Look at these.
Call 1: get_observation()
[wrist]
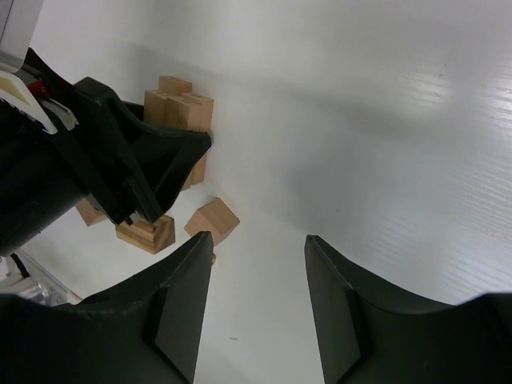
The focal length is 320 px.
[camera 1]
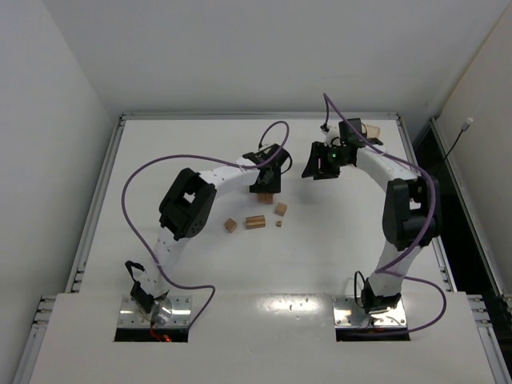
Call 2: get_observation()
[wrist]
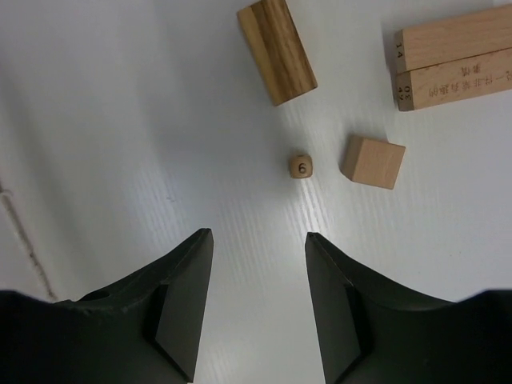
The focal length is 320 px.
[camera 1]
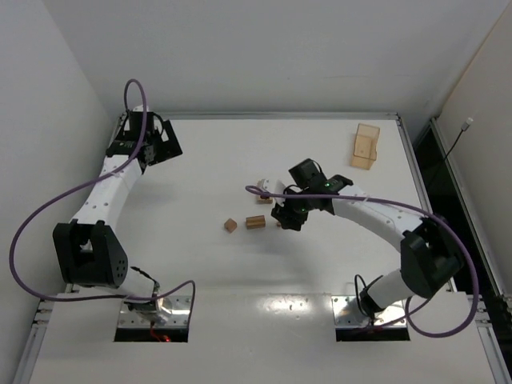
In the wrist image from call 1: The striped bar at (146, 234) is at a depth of 31.1 centimeters.
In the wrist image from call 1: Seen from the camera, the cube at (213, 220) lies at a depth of 26.5 centimeters.
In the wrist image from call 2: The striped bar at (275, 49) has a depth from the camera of 19.0 centimeters.
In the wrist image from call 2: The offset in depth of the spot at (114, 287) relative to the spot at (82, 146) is -14.9 centimeters.
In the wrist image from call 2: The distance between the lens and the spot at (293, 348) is 27.6 centimeters.
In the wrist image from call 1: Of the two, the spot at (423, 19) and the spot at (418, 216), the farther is the spot at (418, 216).
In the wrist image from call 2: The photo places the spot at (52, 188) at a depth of 24.1 centimeters.
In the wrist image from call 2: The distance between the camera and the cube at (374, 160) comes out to 20.7 centimeters.
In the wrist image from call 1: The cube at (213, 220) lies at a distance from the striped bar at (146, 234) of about 8.9 centimeters.
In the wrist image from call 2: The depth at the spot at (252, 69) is 22.0 centimeters.
